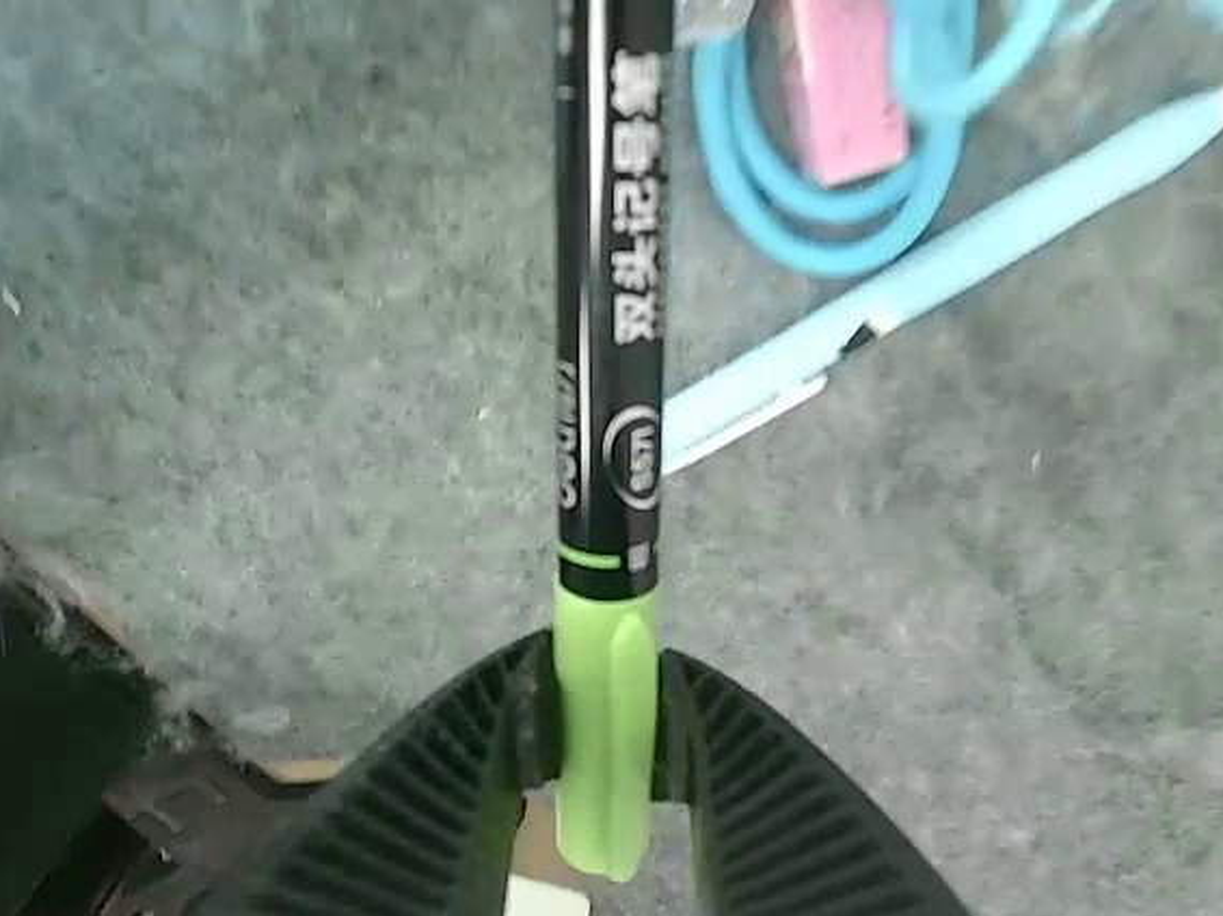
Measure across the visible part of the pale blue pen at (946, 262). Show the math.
Real span ≈ 1.1 cm
Edge pixels: (933, 241), (964, 291)
Span in pixels = √((964 - 933)² + (291 - 241)²) = 59 px
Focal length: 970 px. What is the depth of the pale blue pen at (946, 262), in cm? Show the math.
Distance from the camera = focal length × real span / span in pixels = 970 × 1.1 / 59 = 18.1 cm
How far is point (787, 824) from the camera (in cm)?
9.8
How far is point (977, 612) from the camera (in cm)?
22.5
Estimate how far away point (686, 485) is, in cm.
21.1
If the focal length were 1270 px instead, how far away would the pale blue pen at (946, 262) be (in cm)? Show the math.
Distance from the camera = focal length × real span / span in pixels = 1270 × 1.1 / 59 = 23.7 cm
